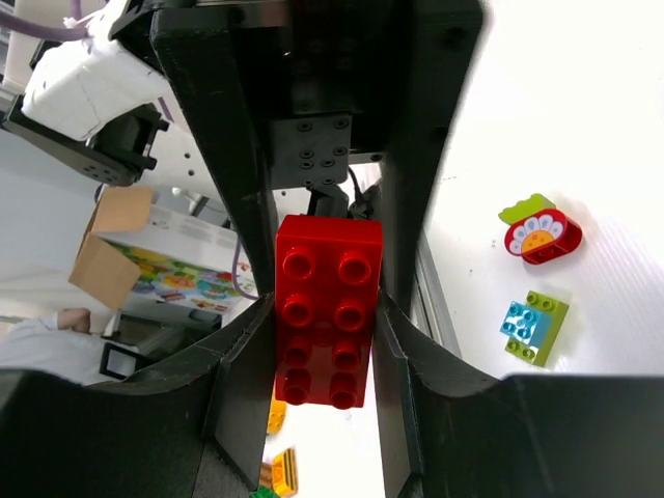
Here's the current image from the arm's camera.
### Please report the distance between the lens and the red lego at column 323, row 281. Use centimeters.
12.3 centimeters

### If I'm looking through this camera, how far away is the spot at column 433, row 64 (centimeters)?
12.7 centimeters

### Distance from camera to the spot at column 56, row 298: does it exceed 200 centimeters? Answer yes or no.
Yes

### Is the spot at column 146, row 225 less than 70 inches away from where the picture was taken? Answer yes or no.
Yes

